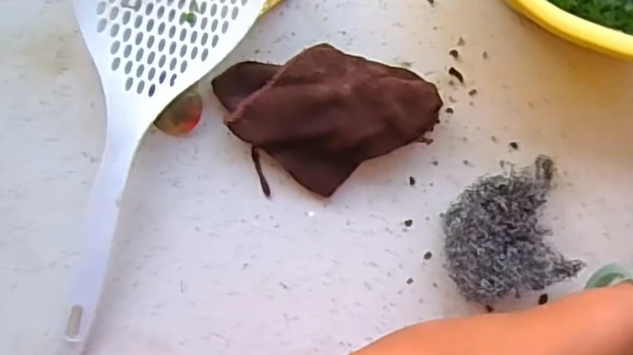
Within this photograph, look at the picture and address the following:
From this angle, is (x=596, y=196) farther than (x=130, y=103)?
Yes

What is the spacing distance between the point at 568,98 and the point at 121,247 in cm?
35.1

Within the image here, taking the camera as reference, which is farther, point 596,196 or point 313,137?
point 596,196

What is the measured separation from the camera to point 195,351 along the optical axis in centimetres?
44.3

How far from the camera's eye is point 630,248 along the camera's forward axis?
0.477 meters

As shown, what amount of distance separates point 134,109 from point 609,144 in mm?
359

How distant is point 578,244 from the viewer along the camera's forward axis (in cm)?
48.6

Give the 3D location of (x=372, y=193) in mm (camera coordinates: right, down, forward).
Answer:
(41, 12, 456)

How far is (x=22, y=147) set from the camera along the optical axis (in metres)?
0.444

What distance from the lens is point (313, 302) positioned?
0.446m

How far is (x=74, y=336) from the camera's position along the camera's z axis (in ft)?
1.395

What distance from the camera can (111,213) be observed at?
0.423m

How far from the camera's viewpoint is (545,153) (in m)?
0.474

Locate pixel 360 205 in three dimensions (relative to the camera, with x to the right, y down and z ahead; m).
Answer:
(0.032, 0.020, 0.456)

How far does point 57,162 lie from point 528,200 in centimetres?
33.0

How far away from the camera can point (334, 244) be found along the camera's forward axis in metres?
0.452

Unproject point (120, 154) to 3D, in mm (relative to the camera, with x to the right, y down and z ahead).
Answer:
(-133, -15, 421)

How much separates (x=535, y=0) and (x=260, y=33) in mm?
190

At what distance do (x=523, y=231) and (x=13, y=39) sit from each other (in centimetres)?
38.6

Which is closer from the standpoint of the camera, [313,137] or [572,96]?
[313,137]

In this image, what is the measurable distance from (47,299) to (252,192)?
0.528 feet
